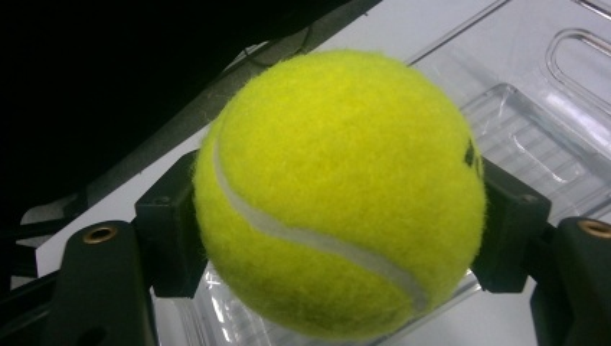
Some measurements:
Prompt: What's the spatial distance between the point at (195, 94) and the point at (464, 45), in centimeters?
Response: Around 107.3 cm

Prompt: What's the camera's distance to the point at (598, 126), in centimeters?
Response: Around 18.4 cm

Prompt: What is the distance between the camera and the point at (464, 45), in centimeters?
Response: Around 23.8 cm

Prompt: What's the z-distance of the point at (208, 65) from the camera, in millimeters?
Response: Around 1093 mm

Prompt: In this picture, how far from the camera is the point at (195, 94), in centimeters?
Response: Around 115.3 cm

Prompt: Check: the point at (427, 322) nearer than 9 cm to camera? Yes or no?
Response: No

